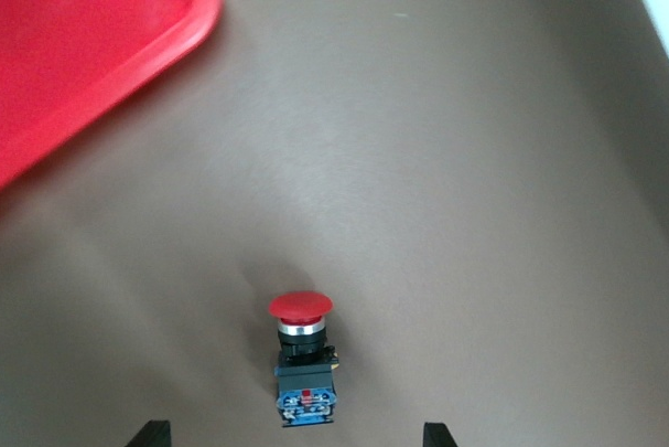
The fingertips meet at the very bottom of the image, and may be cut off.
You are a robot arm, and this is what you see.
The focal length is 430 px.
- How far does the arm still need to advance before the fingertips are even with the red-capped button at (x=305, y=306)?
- I'd say 9.1 cm.
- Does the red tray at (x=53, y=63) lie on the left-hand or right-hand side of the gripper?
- Left.
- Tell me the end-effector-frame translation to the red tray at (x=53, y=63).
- Move 14.5 cm left, 17.2 cm up and 9.2 cm forward.
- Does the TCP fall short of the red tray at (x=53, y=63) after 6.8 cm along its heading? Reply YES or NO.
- YES
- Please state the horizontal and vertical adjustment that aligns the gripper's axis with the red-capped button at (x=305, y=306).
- Shift 0.1 cm left and 3.3 cm up.
